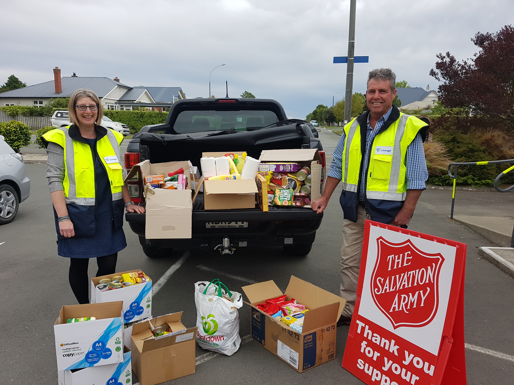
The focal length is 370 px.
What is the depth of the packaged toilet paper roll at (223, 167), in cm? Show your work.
Edge pixels: (222, 156), (222, 175)
True span ≈ 18.6 cm
Span in the image = 175 − 156 = 19 px
Distance = focal length × true span ÷ span in the image = 370 × 18.6 ÷ 19 = 362.2 cm
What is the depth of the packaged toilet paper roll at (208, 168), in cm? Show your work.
Edge pixels: (208, 157), (208, 177)
True span ≈ 20.2 cm
Span in the image = 177 − 157 = 20 px
Distance = focal length × true span ÷ span in the image = 370 × 20.2 ÷ 20 = 373.7 cm
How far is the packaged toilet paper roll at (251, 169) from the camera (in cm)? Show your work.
Edge pixels: (251, 157), (244, 179)
True span ≈ 23.1 cm
Span in the image = √((251 − 244)² + (179 − 157)²) = 23 px
Distance = focal length × true span ÷ span in the image = 370 × 23.1 ÷ 23 = 371.6 cm
